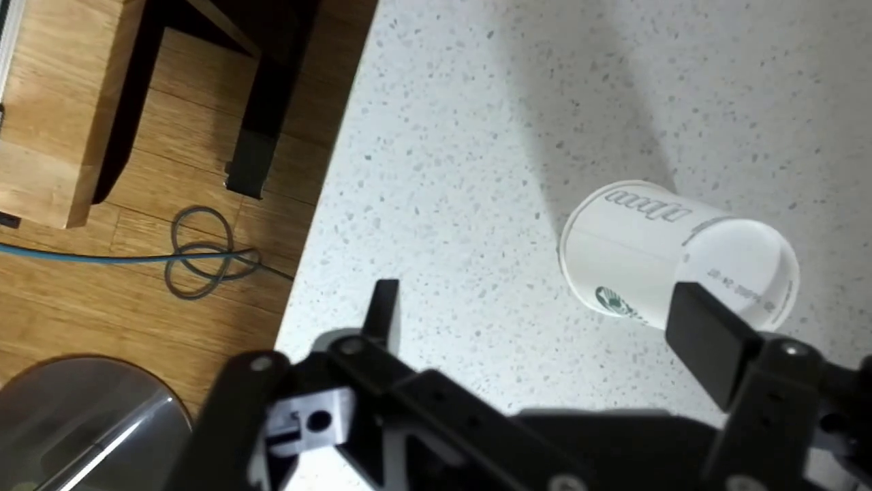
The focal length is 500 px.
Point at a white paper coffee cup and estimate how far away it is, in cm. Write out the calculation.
Location: (646, 239)
Opposite edges: (565, 226), (792, 307)
Span in the image = √((792 - 565)² + (307 - 226)²) = 241 px
Physical span ≈ 11.0 cm
Distance = focal length × physical span / span in the image = 500 × 11.0 / 241 = 22.8 cm
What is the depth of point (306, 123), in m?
1.16
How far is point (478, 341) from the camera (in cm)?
28.8
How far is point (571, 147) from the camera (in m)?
0.28
